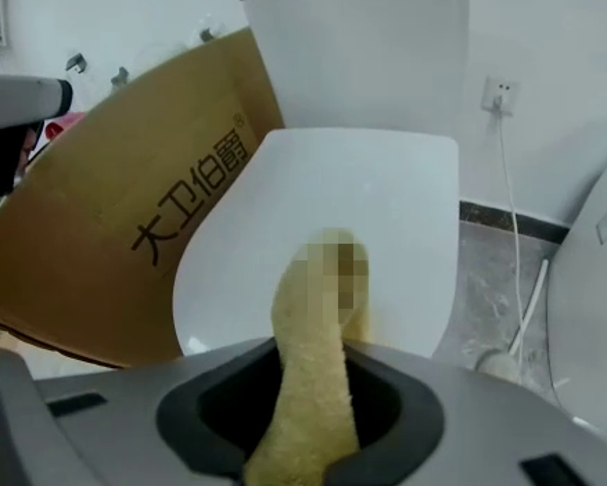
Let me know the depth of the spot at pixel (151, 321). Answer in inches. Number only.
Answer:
14.8
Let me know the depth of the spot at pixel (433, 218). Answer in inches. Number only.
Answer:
9.0
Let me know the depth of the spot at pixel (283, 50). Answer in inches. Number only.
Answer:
11.6
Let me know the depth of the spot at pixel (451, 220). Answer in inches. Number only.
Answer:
8.7
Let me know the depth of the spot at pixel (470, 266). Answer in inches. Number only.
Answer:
23.6
